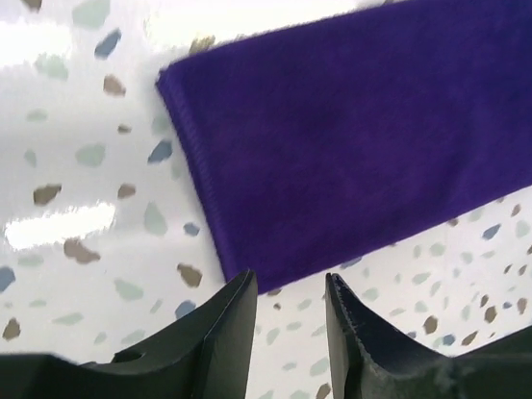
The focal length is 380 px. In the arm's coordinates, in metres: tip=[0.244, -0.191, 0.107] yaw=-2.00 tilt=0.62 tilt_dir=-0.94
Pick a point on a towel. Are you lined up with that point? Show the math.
Towel: at (341, 135)
Going straight down, the gripper lands at: (245, 214)
Offset right in the picture ≈ 0.063 m
Offset up in the picture ≈ 0.047 m
Picture right, in the arm's axes = (cos(yaw), sin(yaw)) = (cos(-2.00), sin(-2.00)) = (-0.416, -0.909)
Picture up, in the arm's axes = (-sin(yaw), cos(yaw)) = (0.909, -0.416)
Move = offset right × picture right + offset up × picture up = 0.063 × (-0.416, -0.909) + 0.047 × (0.909, -0.416) = (0.017, -0.077) m
Target = tip + move = (0.244, -0.191) + (0.017, -0.077) = (0.261, -0.268) m
Distance to move = √(0.017² + (-0.077)²) = 0.079 m
Lined up (within 0.02 m)? 0.079 ≥ 0.02, so no
